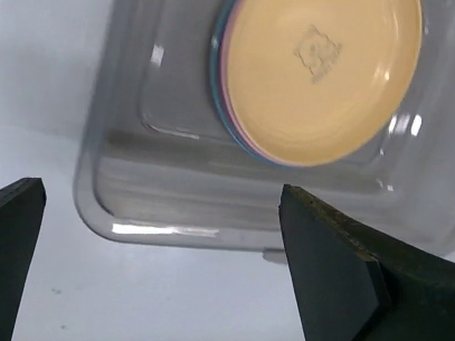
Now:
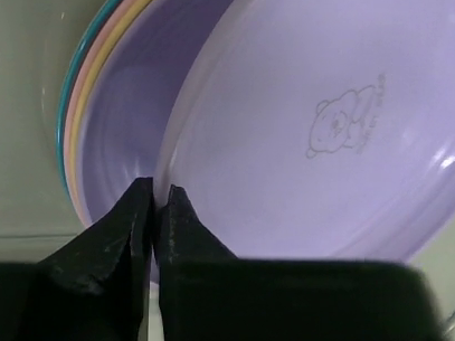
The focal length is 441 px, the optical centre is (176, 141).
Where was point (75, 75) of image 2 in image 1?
[231, 9]
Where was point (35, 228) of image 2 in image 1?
[182, 125]
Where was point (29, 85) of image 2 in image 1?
[195, 25]
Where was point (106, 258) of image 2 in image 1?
on the gripper
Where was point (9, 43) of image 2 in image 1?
out of view
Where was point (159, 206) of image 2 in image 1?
on the gripper
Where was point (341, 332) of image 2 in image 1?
on the gripper
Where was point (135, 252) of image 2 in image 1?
on the gripper
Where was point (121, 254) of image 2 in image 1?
on the gripper
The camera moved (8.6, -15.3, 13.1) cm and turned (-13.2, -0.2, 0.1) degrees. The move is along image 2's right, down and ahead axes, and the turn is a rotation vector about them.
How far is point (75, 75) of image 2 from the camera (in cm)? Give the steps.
Match in image 1: (231, 9)
Lens distortion: small
Without the rotation = (231, 9) rotated by (13.2, 0.2, -0.1) degrees = (238, -112)
Parallax in y = -112 - 75 = -187 px
Pixels from centre = -112 - 141 = -253 px
Depth = (focal length · move down - pixels from centre · move ahead) / parallax = (441 · (-15.3) - (-253) · 13.1) / (-187) = (-6747.3 - (-3314.3)) / (-187) = -3433 / (-187) = 18.4 cm
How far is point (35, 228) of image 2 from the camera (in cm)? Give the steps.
Match in image 1: (182, 125)
Lens distortion: small
Without the rotation = (182, 125) rotated by (13.2, 0.2, -0.1) degrees = (184, 21)
Parallax in y = 21 - 228 = -207 px
Pixels from centre = 21 - 141 = -120 px
Depth = (focal length · move down - pixels from centre · move ahead) / parallax = (441 · (-15.3) - (-120) · 13.1) / (-207) = (-6747.3 - (-1572)) / (-207) = -5175.3 / (-207) = 25.0 cm
